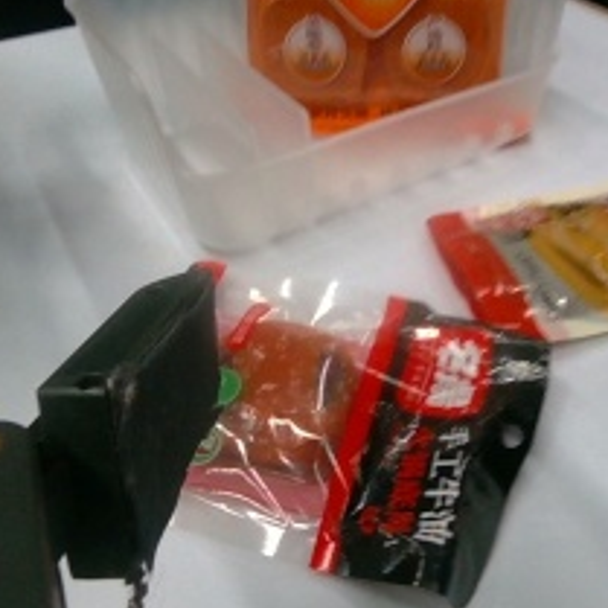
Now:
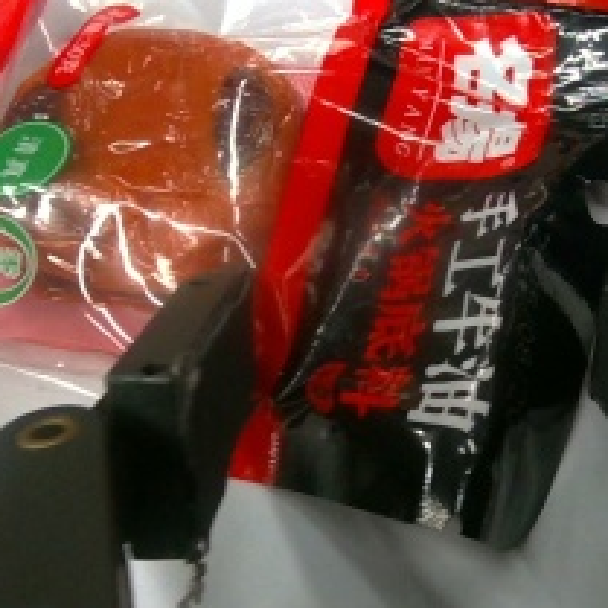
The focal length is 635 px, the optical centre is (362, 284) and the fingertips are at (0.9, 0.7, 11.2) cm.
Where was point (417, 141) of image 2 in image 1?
[417, 393]
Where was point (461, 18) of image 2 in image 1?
[443, 327]
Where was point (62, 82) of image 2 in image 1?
[235, 348]
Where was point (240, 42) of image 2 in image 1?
[326, 333]
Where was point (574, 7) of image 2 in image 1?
[500, 328]
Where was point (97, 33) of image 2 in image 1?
[252, 321]
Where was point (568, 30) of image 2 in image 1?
[497, 340]
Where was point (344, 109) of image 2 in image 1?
[381, 374]
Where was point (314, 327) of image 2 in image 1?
[362, 490]
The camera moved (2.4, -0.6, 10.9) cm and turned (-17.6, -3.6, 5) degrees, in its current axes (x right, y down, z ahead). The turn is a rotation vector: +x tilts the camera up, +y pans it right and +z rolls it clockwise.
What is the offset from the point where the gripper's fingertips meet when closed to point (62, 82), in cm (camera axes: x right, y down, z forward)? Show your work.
Same point in image 1: (235, 348)
Lens distortion: small
With the camera's turn undone = (235, 348) rotated by (17.6, 3.6, -5) degrees = (272, 161)
Disparity in x = 272 - 62 = 210 px
Pixels from centre = 272 - 362 = -90 px
Depth = (focal length · move right - pixels from centre · move ahead) / disparity = (635 · 2.4 - (-90) · 10.9) / 210 = (1524 - (-981)) / 210 = 2505 / 210 = 11.9 cm
Right of the camera = (x - centre x) · depth / focal length = (62 - 362) · 11.9 / 635 = -5.6 cm
Down from the camera = (y - centre y) · depth / focal length = (82 - 284) · 11.9 / 635 = -3.8 cm
Offset = (right, down, depth) - fingertips = (-5.6, -3.8, 11.9) - (0.9, 0.7, 11.2) = (-6.5, -4.5, 0.7) cm
If I closed now, would that point be between the fingertips? no
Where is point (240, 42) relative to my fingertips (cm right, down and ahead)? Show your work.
Same point in image 1: (326, 333)
Lens distortion: small
With the camera's turn undone = (326, 333) rotated by (17.6, 3.6, -5) degrees = (362, 137)
Disparity in x = 362 - 240 = 122 px
Pixels from centre = 362 - 362 = 0 px
Depth = (focal length · move right - pixels from centre · move ahead) / disparity = (635 · 2.4 - 0 · 10.9) / 122 = (1524 - 0) / 122 = 1524 / 122 = 12.5 cm
Right of the camera = (x - centre x) · depth / focal length = (240 - 362) · 12.5 / 635 = -2.4 cm
Down from the camera = (y - centre y) · depth / focal length = (42 - 284) · 12.5 / 635 = -4.8 cm
Offset = (right, down, depth) - fingertips = (-2.4, -4.8, 12.5) - (0.9, 0.7, 11.2) = (-3.3, -5.5, 1.3) cm
If I closed now, would that point be between the fingertips? no
